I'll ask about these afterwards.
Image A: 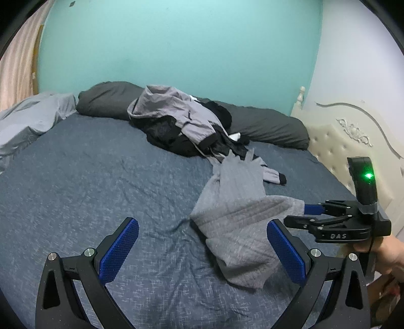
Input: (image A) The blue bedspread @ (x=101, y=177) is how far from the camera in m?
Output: 0.436 meters
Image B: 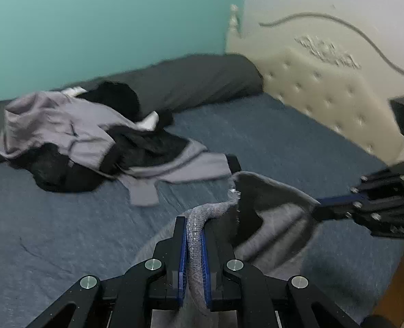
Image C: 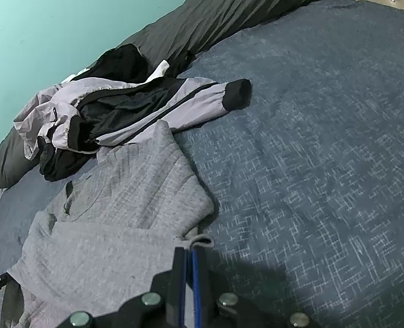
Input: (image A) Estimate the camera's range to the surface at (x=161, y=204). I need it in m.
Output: 0.401 meters
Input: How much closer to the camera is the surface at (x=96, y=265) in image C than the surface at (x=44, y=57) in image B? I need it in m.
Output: 0.392 meters
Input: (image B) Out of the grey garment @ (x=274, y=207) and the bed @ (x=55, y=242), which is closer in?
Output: The grey garment
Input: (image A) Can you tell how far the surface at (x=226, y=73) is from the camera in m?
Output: 0.946 meters
